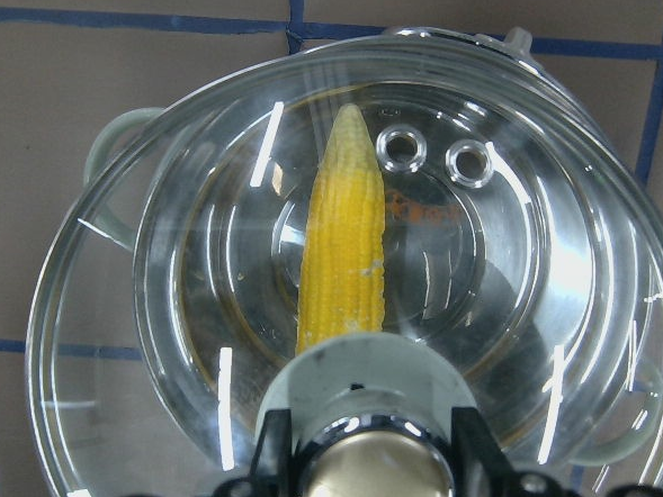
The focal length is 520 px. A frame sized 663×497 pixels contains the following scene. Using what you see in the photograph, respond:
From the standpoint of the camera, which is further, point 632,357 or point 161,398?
point 161,398

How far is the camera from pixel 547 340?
0.791 ft

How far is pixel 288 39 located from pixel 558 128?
214mm

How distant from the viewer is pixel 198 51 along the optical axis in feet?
1.127

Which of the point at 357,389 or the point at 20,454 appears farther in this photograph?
the point at 20,454

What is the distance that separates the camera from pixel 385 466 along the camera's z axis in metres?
0.130

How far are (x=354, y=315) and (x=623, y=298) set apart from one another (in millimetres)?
130

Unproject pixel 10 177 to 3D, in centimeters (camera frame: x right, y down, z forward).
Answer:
(-22.8, -5.1, 37.1)

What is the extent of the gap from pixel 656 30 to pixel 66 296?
14.58 inches

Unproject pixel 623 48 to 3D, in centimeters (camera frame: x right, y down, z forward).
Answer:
(18.9, -13.0, 33.3)

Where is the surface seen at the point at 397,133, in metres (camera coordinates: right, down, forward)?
(0.029, -0.051, 0.227)

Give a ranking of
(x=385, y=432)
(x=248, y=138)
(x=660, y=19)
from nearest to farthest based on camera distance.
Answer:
(x=385, y=432) < (x=248, y=138) < (x=660, y=19)

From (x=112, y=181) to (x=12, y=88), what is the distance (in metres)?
0.240

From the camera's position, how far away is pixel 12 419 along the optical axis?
0.420 metres

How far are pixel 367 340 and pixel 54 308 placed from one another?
109mm

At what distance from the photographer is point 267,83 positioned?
17.9 centimetres

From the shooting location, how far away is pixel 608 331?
21.8 cm

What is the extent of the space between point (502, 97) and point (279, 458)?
0.137 metres

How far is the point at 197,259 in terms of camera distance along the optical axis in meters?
0.237

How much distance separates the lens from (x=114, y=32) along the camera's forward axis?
34.3 cm

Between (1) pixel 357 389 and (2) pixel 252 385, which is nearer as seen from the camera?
(1) pixel 357 389

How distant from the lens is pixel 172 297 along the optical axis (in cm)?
23.3

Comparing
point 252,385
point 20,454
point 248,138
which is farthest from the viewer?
point 20,454
